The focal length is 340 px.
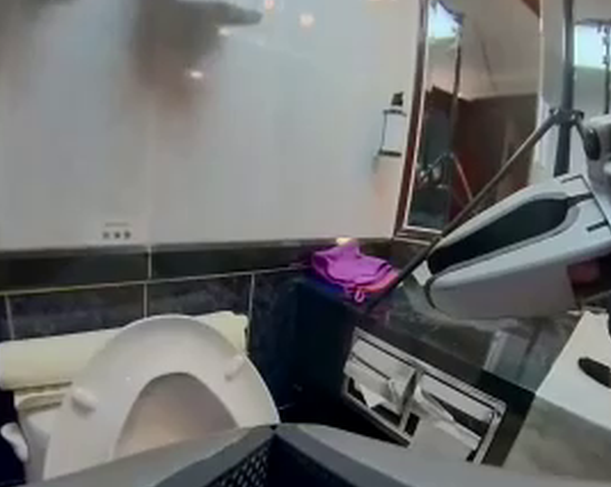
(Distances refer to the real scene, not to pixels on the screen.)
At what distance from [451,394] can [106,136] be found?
69.5 centimetres

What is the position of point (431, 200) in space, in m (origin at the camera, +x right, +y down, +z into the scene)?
(0.403, -0.139, 1.085)

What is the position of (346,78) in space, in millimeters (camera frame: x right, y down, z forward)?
(100, -384, 770)

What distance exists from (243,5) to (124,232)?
41.0 centimetres

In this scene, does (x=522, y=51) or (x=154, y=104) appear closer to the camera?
(x=154, y=104)

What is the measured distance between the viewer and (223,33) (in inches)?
22.05

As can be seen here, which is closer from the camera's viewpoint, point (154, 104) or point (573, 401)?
point (573, 401)

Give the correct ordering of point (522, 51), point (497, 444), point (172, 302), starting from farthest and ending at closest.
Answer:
point (522, 51), point (172, 302), point (497, 444)

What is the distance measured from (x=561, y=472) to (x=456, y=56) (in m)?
1.15

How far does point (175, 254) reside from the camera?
0.60 meters

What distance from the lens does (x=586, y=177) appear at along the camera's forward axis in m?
0.17

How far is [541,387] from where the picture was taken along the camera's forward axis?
44.6cm

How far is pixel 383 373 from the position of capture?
2.073ft

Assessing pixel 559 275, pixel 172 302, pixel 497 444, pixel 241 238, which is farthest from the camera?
pixel 241 238

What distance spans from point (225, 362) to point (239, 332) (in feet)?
0.53

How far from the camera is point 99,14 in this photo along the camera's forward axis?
1.386ft

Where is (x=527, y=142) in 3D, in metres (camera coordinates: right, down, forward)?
(0.389, -0.176, 0.550)

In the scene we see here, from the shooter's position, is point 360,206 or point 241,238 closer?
point 241,238

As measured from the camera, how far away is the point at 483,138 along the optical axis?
122.1 centimetres

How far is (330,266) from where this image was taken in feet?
2.59

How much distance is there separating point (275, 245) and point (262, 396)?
0.33m

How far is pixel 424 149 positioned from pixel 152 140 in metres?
0.78

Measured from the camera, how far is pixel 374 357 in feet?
2.12
